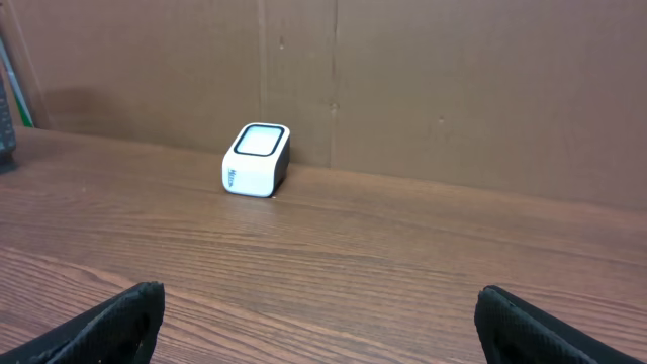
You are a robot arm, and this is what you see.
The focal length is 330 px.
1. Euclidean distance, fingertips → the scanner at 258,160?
438mm
